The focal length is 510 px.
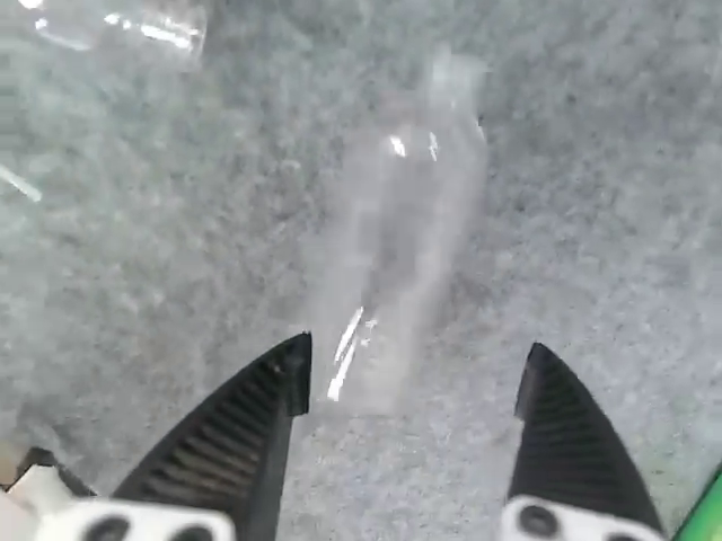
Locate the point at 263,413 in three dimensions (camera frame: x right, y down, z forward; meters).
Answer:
(-0.022, 0.029, 0.102)

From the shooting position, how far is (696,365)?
8.64 inches

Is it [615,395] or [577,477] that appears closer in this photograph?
[577,477]

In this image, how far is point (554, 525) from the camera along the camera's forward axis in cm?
7.4

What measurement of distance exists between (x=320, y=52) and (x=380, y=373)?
12.2cm

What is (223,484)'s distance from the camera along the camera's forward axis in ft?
0.275

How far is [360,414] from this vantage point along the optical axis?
0.702ft

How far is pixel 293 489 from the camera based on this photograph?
0.224m

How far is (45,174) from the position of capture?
170 mm

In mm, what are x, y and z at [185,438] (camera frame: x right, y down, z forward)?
(-33, 30, 92)

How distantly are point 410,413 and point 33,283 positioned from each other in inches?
5.98

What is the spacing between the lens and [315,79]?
167 millimetres

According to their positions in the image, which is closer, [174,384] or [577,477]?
[577,477]

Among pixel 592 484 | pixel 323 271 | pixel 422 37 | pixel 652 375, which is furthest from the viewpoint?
pixel 652 375

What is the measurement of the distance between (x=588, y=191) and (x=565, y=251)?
0.024 m

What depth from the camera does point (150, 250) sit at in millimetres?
182

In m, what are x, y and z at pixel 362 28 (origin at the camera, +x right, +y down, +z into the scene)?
(-0.003, -0.077, 0.163)

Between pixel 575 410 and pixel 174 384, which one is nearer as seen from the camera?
pixel 575 410

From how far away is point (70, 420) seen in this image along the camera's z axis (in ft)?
0.664

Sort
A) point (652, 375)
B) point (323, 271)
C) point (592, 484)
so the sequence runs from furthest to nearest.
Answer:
point (652, 375) → point (323, 271) → point (592, 484)

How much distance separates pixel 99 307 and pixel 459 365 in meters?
0.140

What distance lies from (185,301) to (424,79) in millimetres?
116

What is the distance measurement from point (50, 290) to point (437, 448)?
0.166 meters
